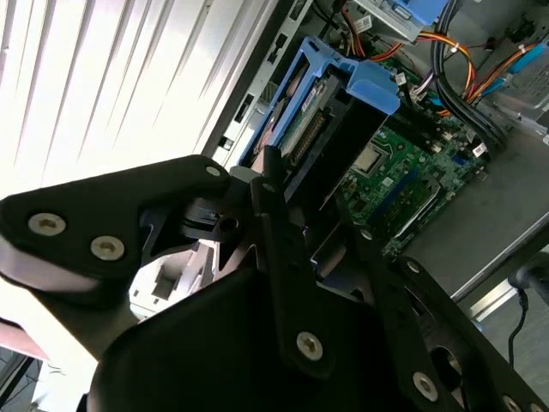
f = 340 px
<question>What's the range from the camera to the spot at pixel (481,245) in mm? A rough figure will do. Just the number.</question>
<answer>417</answer>
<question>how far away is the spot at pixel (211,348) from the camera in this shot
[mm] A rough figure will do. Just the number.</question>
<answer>64</answer>
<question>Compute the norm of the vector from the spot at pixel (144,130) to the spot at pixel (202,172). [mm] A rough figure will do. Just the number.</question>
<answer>408</answer>
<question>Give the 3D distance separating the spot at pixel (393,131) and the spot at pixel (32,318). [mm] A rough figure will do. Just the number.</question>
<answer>453</answer>
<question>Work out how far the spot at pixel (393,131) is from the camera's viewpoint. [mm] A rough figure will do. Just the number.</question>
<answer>452</answer>
